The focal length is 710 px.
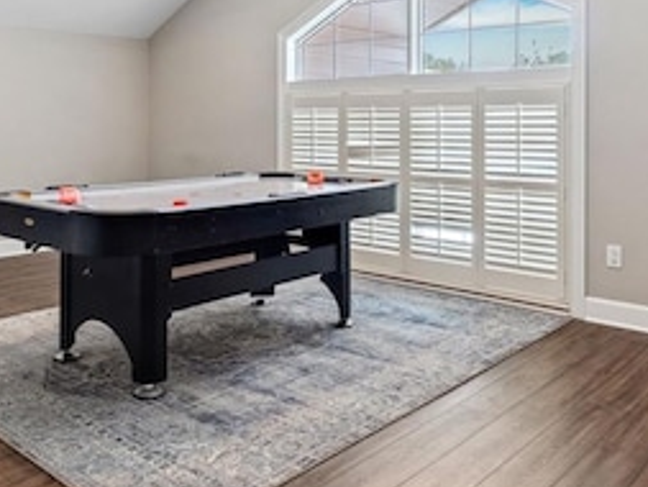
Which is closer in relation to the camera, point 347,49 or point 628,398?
point 628,398

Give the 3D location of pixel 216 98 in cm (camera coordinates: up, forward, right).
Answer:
(138, 649, -103)

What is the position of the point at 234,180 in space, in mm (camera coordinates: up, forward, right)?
(449, 4801, -630)

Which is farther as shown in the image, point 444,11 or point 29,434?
point 444,11

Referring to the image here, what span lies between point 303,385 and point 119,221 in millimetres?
1170

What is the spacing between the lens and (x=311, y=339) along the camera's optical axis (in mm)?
4026

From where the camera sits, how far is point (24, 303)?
4587 millimetres

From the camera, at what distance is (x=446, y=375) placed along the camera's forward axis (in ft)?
11.8

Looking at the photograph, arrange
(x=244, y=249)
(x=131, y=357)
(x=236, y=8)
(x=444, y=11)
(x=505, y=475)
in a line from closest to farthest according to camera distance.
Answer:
(x=505, y=475) → (x=131, y=357) → (x=244, y=249) → (x=444, y=11) → (x=236, y=8)

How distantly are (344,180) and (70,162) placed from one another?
3217 millimetres

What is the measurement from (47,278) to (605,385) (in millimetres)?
3813

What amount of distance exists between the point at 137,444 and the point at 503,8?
3677 millimetres

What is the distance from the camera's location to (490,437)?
2998 millimetres

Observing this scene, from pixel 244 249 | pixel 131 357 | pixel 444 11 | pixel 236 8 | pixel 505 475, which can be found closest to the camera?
pixel 505 475

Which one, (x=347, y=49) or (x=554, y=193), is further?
(x=347, y=49)

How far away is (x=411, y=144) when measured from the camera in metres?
5.30

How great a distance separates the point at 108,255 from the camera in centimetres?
281

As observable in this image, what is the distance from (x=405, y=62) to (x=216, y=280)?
2654mm

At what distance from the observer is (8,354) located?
3.62m

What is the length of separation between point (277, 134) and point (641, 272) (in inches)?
117

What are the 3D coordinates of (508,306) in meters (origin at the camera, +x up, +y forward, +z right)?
(-0.36, 4.85, 1.17)

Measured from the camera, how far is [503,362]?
3.84m

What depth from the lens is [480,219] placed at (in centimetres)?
504
